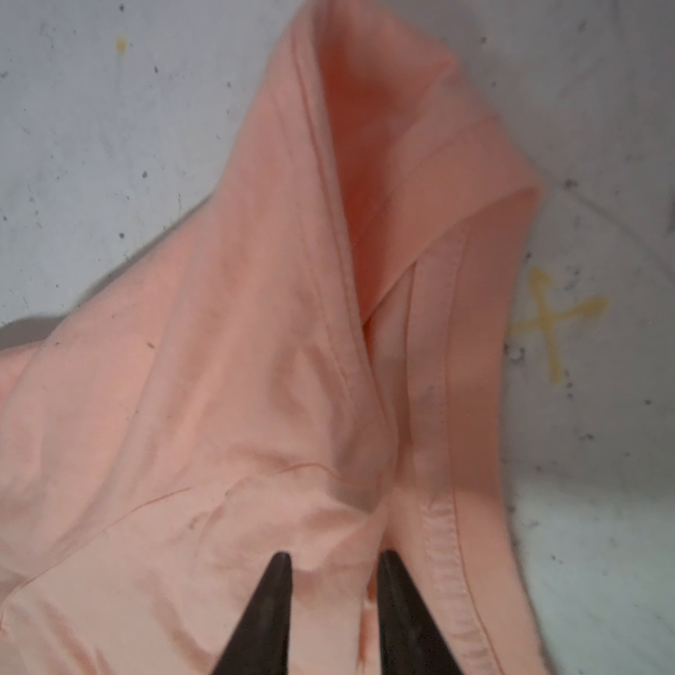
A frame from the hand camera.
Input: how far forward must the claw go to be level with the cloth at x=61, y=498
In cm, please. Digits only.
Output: 5.7
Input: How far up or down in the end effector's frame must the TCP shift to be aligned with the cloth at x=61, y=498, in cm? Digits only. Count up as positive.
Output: -3.4
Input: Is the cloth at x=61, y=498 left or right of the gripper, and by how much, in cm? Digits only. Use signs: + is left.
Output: 11.4
